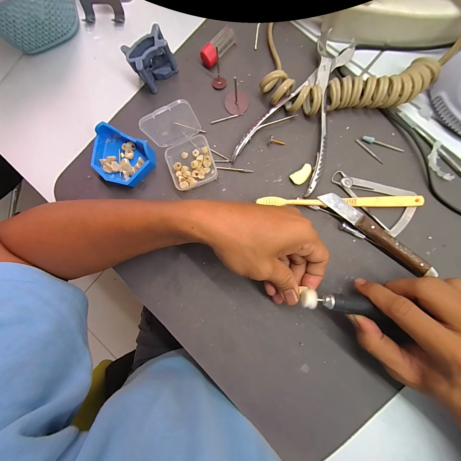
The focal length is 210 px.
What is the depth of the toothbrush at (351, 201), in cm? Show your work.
Opposite edges: (255, 201), (424, 201)
Real span parallel to the image plane ≈ 19.6 cm
Span in pixels = 424 - 255 = 169 px
Depth = focal length · real span / span in pixels = 210 · 19.6 / 169 = 24.4 cm
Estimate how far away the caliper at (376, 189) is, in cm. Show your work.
Opposite edges: (337, 170), (404, 228)
Real span parallel to the image plane ≈ 10.5 cm
Span in pixels = √((404 - 337)² + (228 - 170)²) = 89 px
Depth = focal length · real span / span in pixels = 210 · 10.5 / 89 = 24.8 cm
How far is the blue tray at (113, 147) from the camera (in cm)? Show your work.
Opposite edges: (94, 138), (155, 166)
Real span parallel to the image plane ≈ 8.7 cm
Span in pixels = √((155 - 94)² + (166 - 138)²) = 67 px
Depth = focal length · real span / span in pixels = 210 · 8.7 / 67 = 27.3 cm
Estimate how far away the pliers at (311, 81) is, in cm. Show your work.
Opposite edges: (231, 161), (353, 42)
Real span parallel to the image plane ≈ 20.3 cm
Span in pixels = √((353 - 231)² + (161 - 42)²) = 170 px
Depth = focal length · real span / span in pixels = 210 · 20.3 / 170 = 25.1 cm
